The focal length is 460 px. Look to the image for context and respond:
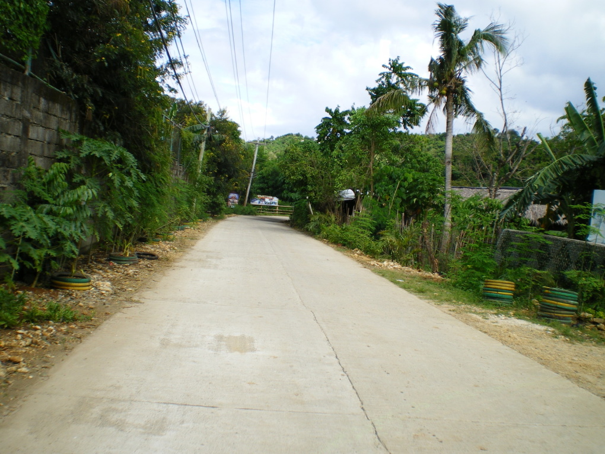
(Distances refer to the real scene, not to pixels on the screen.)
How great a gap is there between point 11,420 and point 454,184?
30.2 metres

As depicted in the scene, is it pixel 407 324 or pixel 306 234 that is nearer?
pixel 407 324

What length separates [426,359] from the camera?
211 inches

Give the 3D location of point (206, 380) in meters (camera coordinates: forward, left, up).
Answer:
(4.28, 0.88, -1.42)

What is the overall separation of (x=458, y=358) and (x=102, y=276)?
6.02m

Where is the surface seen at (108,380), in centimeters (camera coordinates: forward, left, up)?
(409, 172, -135)

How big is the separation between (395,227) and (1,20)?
12.4 m

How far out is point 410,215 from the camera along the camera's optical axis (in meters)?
18.0

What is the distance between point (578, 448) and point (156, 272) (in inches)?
305

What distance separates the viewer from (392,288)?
9922 mm

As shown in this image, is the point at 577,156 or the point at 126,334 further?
the point at 577,156

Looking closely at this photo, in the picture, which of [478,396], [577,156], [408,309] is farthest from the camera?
[577,156]

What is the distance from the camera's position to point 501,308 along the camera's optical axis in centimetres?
851

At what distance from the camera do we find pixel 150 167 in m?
10.3

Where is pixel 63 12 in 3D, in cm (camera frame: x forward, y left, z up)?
(795, 411, 368)

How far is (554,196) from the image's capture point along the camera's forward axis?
41.9 ft

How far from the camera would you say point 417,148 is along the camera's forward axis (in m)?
23.2

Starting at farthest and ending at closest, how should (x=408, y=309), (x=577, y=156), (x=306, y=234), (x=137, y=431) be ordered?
(x=306, y=234) > (x=577, y=156) > (x=408, y=309) > (x=137, y=431)

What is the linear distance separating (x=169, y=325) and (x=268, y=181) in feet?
182

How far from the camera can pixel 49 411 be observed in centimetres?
348

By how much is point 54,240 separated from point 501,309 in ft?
24.7

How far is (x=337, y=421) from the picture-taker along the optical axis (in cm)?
373

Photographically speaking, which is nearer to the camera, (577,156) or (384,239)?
(577,156)
